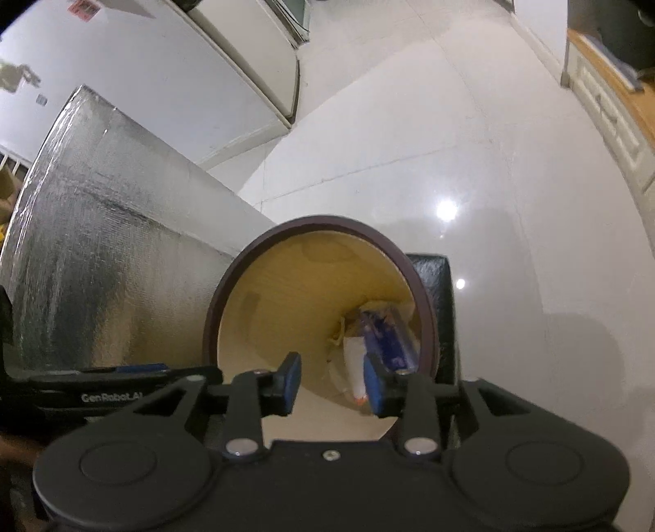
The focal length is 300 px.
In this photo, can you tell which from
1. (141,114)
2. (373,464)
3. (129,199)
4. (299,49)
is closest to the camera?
(373,464)

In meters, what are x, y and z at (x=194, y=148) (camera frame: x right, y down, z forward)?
(-0.598, -0.581, 1.111)

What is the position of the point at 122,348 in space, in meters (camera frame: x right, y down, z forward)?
(-0.260, 0.078, 0.302)

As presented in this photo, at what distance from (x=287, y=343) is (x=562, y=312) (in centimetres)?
62.6

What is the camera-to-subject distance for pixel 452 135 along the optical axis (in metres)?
0.794

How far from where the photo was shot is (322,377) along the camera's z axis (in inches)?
19.41

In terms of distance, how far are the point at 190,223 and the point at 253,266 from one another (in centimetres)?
18.0

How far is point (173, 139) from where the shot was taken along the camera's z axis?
1.029 m

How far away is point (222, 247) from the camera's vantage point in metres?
0.484

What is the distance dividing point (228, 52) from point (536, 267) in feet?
3.598

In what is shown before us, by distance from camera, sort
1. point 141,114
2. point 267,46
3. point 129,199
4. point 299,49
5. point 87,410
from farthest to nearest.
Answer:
1. point 299,49
2. point 267,46
3. point 141,114
4. point 129,199
5. point 87,410

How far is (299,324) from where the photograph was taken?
1.473ft

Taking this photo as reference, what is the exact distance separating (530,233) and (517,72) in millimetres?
650

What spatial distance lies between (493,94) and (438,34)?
47.6 centimetres

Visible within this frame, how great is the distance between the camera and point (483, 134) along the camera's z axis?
2.472 ft

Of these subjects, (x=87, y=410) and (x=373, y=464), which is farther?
(x=87, y=410)

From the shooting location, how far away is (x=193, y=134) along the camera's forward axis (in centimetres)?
102.3

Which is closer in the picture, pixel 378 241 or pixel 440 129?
pixel 378 241

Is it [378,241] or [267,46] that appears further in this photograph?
[267,46]

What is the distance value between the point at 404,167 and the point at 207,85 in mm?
725

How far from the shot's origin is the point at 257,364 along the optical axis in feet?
1.222

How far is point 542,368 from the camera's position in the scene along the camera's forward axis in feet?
1.863

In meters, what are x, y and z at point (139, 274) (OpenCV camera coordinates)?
(-0.255, -0.013, 0.340)
